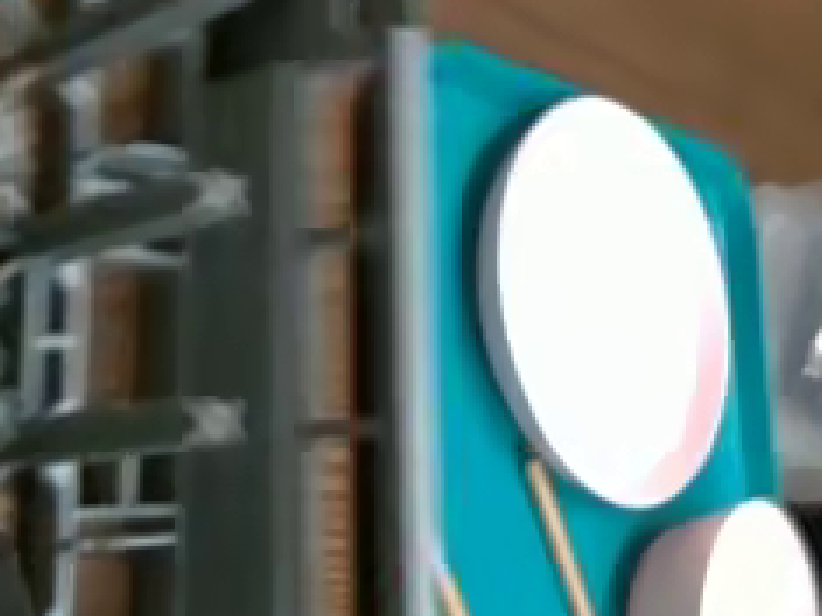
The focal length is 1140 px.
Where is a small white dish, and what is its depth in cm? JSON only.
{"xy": [599, 292], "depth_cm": 53.3}
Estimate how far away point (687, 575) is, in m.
0.492
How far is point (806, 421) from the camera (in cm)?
67.1
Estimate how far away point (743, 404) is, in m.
0.631
